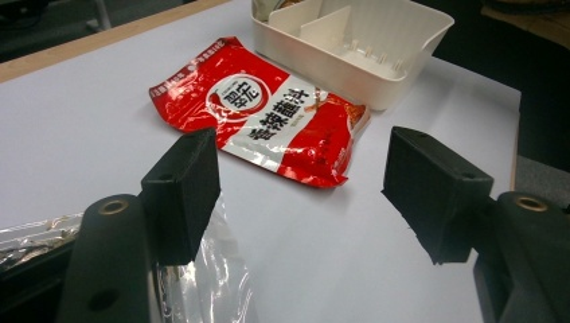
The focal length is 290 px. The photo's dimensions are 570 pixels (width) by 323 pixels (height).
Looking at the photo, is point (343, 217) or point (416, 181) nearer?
point (416, 181)

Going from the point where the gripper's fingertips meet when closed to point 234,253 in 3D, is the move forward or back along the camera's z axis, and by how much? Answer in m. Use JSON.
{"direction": "forward", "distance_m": 0.109}

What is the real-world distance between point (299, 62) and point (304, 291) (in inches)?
10.96

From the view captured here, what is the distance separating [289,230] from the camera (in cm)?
23.9

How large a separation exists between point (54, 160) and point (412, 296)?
31.5cm

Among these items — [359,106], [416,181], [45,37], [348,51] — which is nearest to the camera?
[416,181]

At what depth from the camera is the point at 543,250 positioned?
0.056 meters

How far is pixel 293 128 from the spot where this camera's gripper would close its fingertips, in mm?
196

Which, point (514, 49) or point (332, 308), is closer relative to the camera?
point (332, 308)

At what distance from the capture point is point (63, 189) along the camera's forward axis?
23.6 cm

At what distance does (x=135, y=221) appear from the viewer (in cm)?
6.7

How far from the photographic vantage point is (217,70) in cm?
34.6

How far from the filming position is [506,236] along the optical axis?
0.063 metres

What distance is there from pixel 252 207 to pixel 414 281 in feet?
0.462

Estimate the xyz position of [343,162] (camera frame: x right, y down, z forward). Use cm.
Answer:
(5.6, 0.0, 27.8)

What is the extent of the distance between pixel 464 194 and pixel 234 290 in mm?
167

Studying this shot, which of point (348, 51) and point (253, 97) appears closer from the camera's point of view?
point (253, 97)

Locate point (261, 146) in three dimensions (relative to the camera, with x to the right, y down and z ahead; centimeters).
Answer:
(-2.2, -1.5, 27.9)

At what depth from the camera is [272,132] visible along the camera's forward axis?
297mm

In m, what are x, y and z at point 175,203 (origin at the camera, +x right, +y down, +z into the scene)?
(-0.028, 0.011, 0.074)

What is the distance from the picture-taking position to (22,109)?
289 mm

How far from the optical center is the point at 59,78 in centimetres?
32.8

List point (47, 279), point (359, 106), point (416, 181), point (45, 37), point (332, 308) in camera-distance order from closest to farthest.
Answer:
point (47, 279)
point (416, 181)
point (332, 308)
point (359, 106)
point (45, 37)

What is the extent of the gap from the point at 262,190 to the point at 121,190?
0.387 feet

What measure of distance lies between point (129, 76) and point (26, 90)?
0.101 m

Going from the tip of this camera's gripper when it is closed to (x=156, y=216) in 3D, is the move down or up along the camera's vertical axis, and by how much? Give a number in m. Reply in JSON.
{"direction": "down", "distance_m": 0.019}

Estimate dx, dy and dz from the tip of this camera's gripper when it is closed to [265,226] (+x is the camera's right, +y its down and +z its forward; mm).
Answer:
(-21, 58, 130)
